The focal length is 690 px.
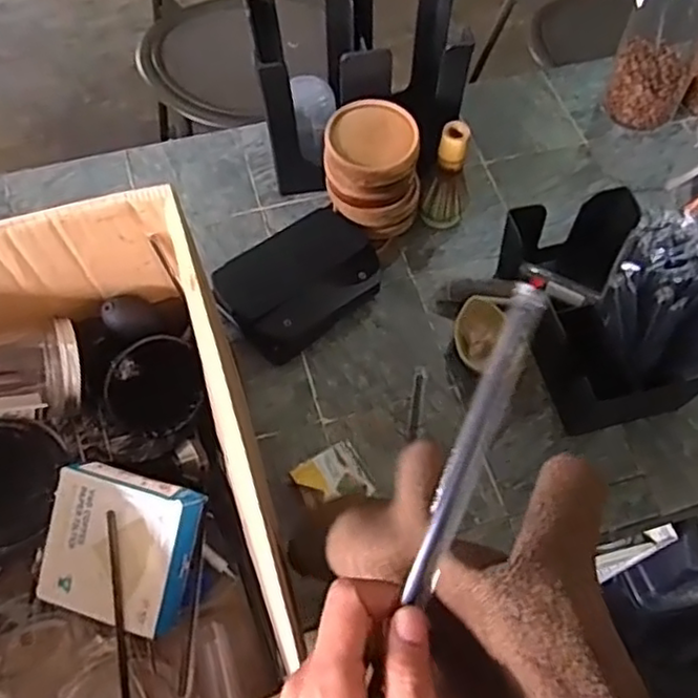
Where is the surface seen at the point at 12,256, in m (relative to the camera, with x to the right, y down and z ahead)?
(-0.271, -0.076, 0.566)

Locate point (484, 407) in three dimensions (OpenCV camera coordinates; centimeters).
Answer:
(6.5, 2.7, 32.3)

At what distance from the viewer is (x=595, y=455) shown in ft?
2.341

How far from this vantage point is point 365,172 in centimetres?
71.0

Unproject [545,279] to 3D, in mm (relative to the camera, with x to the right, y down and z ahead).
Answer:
(225, -80, 770)

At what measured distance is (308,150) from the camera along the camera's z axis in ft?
2.767

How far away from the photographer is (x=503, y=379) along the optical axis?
320 mm

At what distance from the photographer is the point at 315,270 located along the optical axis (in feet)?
2.569

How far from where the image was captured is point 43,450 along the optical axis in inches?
27.01

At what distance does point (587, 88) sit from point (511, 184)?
20.4cm

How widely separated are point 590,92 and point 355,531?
0.817 meters

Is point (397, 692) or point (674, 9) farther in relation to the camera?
point (674, 9)

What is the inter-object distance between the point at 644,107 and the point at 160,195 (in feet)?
2.259

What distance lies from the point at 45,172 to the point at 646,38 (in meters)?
0.821

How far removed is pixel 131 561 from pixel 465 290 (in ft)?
1.470

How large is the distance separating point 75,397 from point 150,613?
193mm

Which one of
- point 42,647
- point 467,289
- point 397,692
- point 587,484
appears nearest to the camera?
point 397,692

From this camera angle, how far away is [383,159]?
2.375 ft

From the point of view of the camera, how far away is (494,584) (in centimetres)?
29.8

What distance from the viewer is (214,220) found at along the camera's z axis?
87.0 cm

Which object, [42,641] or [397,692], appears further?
[42,641]

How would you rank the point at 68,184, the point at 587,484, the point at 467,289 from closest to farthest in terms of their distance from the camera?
the point at 587,484 → the point at 467,289 → the point at 68,184
